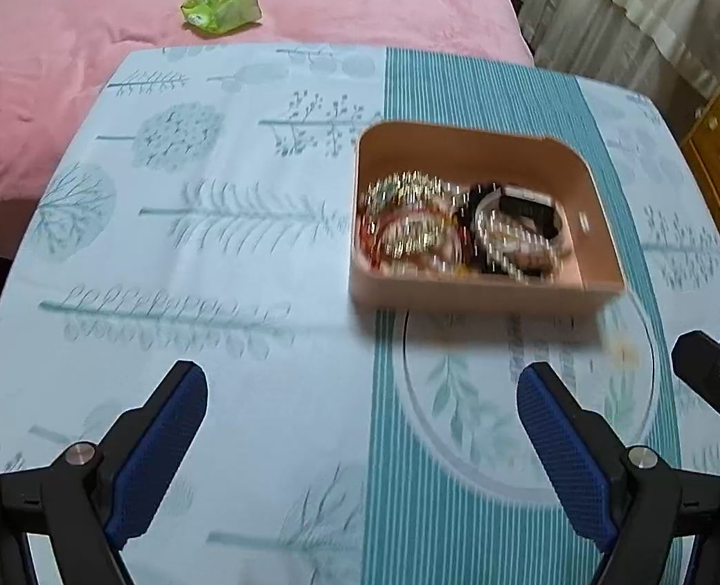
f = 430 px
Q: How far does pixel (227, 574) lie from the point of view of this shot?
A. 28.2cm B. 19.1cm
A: B. 19.1cm
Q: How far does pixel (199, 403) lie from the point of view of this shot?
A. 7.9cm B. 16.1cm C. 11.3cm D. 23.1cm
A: C. 11.3cm
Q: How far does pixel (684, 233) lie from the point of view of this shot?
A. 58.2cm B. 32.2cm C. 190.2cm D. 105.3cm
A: B. 32.2cm
